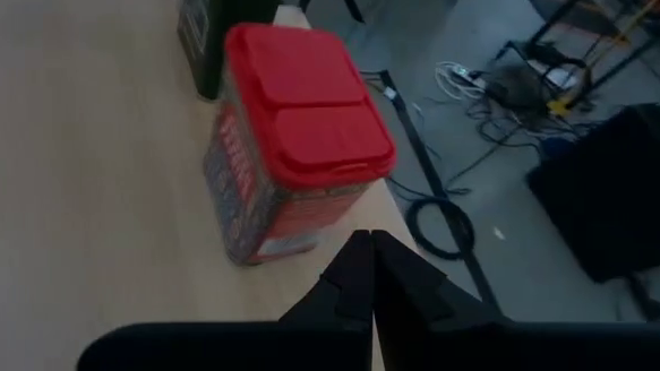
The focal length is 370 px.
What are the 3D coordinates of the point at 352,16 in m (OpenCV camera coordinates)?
(0.128, -0.955, 2.064)

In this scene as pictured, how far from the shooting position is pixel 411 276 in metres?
0.07

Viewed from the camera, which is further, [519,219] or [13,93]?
[519,219]

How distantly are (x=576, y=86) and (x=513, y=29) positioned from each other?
0.93 m

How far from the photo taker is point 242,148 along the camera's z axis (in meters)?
0.14

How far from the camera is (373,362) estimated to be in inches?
6.86

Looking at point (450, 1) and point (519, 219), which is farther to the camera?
point (450, 1)

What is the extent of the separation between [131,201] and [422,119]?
5.936ft

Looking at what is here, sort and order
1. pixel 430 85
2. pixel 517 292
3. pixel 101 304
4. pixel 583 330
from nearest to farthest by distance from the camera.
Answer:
pixel 583 330 < pixel 101 304 < pixel 517 292 < pixel 430 85

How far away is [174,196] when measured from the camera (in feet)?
0.57

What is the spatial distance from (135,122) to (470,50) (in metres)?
2.58

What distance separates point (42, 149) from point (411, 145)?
5.397 ft

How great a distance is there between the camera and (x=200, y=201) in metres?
0.18

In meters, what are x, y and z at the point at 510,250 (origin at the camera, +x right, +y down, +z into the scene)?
(0.808, 0.292, 1.634)

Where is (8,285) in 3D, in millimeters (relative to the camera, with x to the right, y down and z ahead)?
(-117, 36, 134)

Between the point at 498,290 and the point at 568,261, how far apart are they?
1.772 ft

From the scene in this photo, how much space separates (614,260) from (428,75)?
128.6 cm

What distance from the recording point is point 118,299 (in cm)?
14.0

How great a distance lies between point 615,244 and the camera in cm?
162.4

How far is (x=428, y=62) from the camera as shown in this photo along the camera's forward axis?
2.13 metres

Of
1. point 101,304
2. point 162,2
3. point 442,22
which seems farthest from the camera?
point 442,22

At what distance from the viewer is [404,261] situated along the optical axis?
8.2 centimetres

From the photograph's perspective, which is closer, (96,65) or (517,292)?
(96,65)
